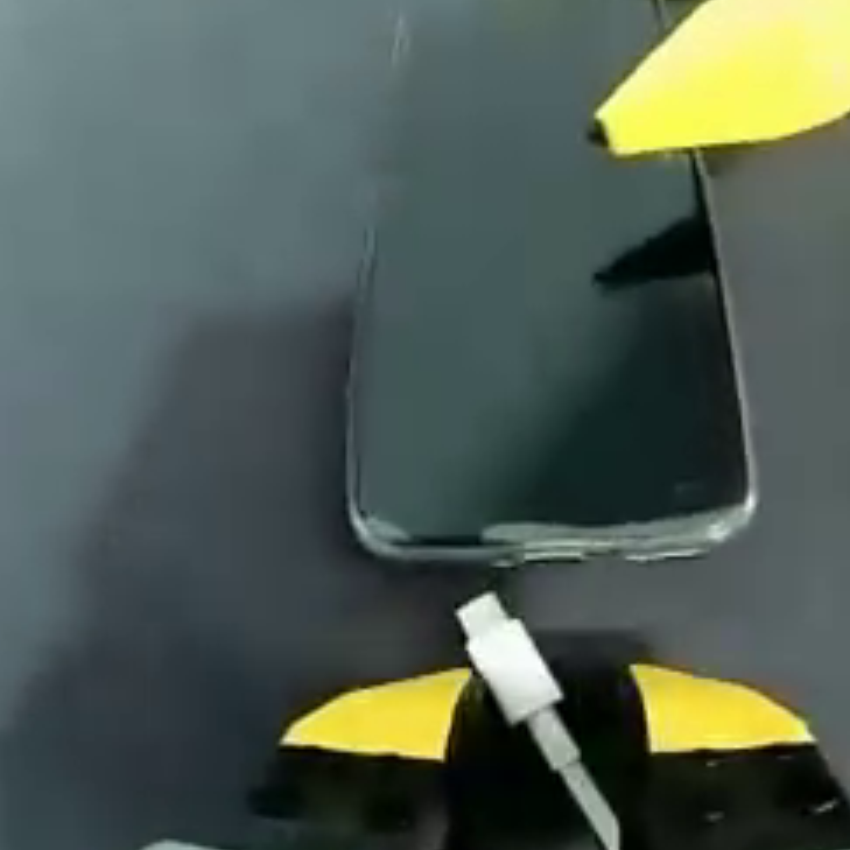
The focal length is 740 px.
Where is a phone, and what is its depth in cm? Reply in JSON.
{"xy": [543, 397], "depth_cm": 14.6}
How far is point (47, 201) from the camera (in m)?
0.19
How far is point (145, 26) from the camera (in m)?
0.23
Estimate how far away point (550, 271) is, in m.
0.16
